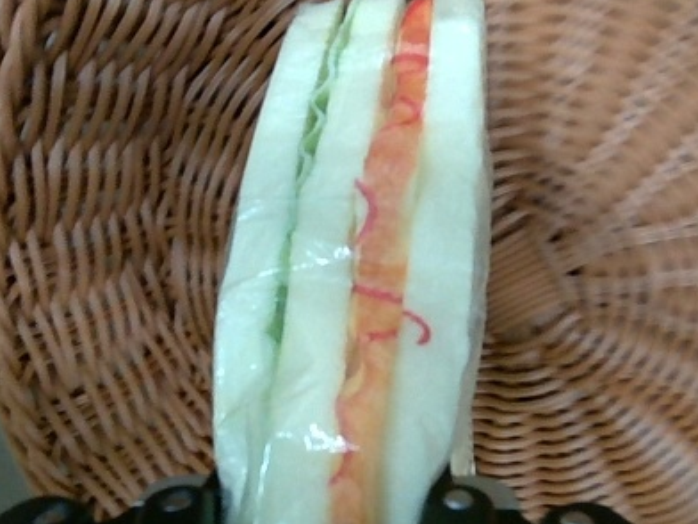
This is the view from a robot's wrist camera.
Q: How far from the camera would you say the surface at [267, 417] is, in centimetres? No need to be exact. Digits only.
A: 12
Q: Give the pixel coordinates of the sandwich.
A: [360, 321]
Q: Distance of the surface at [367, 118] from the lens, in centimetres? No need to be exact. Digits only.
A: 15
